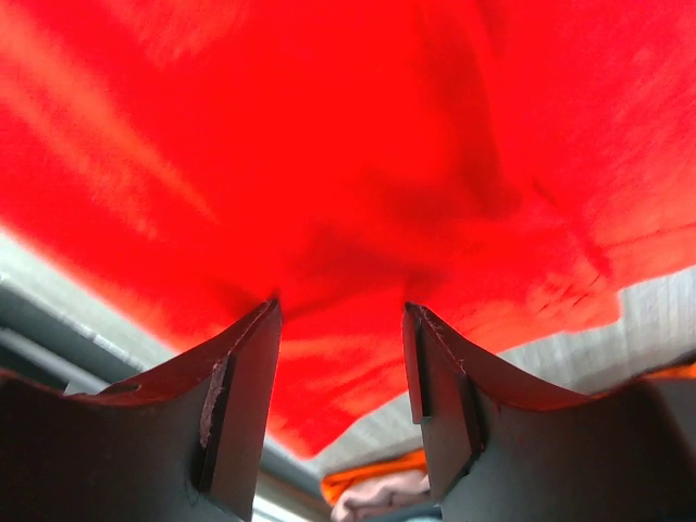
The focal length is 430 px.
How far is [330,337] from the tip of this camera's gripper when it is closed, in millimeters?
21

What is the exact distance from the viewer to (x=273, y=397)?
18.3cm

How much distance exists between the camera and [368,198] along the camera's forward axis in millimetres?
131

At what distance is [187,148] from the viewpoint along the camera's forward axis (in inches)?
4.57

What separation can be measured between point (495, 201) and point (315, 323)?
7.7cm

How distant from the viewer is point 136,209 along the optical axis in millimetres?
125

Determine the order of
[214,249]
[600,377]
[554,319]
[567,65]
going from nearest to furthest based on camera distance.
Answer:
[567,65] → [214,249] → [554,319] → [600,377]

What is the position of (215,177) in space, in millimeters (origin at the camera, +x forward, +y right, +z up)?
(123, -39, 24)

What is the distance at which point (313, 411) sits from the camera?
19.2 cm

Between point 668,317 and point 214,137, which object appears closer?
point 214,137

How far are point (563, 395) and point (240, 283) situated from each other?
0.355ft

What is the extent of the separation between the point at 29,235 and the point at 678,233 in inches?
8.43

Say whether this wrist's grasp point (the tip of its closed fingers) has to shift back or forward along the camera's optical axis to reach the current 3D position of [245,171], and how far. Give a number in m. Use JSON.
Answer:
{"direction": "back", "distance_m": 0.027}

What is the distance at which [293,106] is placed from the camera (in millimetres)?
113

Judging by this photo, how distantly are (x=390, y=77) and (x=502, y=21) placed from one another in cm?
2.9

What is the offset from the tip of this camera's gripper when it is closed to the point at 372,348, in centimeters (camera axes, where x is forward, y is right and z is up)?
(2.4, 1.2, -1.8)

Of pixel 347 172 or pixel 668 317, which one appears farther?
pixel 668 317

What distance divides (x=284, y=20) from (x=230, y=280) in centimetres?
8.3

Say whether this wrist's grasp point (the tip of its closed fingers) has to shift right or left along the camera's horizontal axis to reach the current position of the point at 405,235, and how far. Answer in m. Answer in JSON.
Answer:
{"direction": "right", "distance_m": 0.021}

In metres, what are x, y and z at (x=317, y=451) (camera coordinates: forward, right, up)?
(0.210, -0.016, -0.095)

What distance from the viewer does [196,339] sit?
6.20 inches

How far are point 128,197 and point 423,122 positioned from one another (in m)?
0.09

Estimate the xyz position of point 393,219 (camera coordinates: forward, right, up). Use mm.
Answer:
(137, 14, 13)

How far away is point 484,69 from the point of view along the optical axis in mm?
109

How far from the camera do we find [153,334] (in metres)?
0.15

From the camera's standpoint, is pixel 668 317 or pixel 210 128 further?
pixel 668 317

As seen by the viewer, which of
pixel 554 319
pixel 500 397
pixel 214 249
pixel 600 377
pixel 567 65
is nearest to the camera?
pixel 500 397
